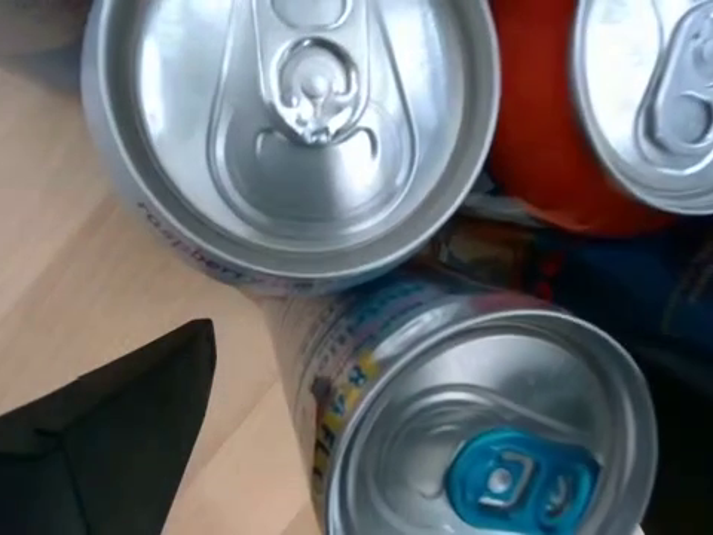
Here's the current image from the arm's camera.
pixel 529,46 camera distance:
3.2 in
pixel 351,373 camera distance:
2.8 in
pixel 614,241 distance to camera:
4.4 in
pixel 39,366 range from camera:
7.0 in
